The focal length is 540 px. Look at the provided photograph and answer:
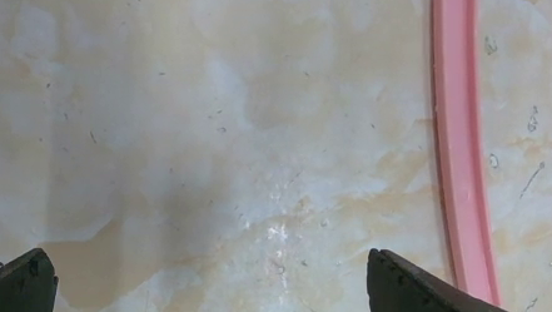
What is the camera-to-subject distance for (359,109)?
0.212m

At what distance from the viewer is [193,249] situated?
0.190 metres

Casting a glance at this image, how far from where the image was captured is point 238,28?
0.193 meters

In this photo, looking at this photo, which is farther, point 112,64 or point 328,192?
point 328,192

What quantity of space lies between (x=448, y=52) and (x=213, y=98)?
95 millimetres

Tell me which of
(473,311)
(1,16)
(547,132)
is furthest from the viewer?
(547,132)

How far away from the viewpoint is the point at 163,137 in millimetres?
185

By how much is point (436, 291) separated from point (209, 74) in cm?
11.1

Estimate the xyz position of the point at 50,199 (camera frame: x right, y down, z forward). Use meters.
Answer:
(-0.075, 0.014, 0.172)

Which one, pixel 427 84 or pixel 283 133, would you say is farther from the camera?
pixel 427 84

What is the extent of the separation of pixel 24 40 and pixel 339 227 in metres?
0.131

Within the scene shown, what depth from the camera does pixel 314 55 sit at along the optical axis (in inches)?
8.04

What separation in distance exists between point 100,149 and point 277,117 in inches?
2.53

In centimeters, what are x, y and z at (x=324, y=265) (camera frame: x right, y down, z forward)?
(1.8, 4.2, 21.0)

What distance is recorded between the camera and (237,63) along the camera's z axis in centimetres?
19.3

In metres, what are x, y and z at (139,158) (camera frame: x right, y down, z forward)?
(-0.047, 0.001, 0.182)

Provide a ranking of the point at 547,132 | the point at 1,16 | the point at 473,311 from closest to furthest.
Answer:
the point at 473,311 < the point at 1,16 < the point at 547,132

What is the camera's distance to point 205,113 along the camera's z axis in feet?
0.623

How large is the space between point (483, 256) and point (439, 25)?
0.312ft

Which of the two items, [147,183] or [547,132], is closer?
[147,183]

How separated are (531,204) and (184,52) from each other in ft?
0.532

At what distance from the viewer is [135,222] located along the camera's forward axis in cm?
18.2

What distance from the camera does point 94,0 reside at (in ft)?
0.573
